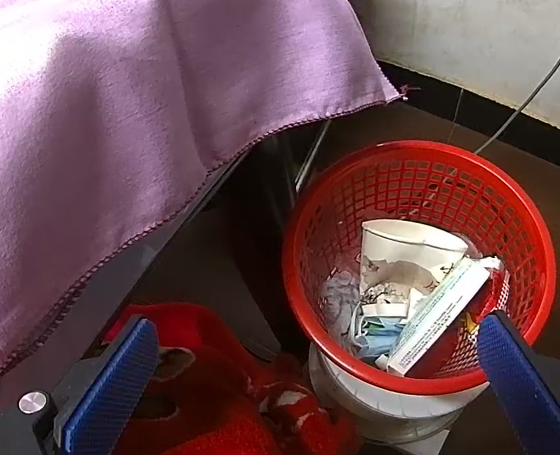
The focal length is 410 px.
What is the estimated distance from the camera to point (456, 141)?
42.35 inches

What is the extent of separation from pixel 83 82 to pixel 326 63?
5.11 inches

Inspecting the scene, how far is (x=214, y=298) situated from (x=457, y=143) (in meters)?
0.79

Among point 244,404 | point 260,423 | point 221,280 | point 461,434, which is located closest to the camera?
point 260,423

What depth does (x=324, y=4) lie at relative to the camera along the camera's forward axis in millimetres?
200

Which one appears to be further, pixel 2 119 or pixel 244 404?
pixel 244 404

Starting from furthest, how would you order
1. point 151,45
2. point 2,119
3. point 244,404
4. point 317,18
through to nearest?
point 244,404 > point 317,18 > point 151,45 > point 2,119

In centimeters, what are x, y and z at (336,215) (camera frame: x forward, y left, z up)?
(35.7, -4.9, 1.1)

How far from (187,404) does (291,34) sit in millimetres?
332

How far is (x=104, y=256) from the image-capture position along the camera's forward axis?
0.516ft

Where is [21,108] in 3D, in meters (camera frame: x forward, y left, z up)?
(0.115, 0.089, 0.038)

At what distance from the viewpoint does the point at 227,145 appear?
196 millimetres

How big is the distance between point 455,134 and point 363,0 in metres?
0.47

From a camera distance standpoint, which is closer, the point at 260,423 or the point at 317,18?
the point at 317,18

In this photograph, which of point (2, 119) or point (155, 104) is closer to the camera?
point (2, 119)

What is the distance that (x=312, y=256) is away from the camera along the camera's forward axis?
34.2 centimetres

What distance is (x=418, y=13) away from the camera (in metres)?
0.90

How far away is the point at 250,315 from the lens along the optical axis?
87.6 cm

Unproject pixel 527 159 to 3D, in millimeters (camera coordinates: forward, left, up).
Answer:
(1011, -712, 193)

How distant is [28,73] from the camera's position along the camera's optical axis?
0.385 ft

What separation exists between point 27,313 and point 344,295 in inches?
11.03

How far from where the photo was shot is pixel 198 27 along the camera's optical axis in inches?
6.20

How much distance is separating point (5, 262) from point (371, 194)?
0.31 m
